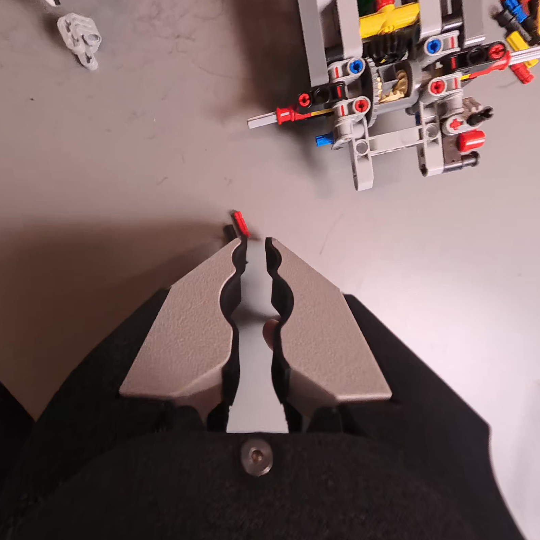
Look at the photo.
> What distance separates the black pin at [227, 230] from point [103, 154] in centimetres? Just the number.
8.0
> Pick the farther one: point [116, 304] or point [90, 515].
point [116, 304]
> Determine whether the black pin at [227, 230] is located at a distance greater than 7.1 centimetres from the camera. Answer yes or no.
yes
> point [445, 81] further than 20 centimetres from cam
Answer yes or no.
no
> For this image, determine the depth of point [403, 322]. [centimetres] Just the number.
17.6
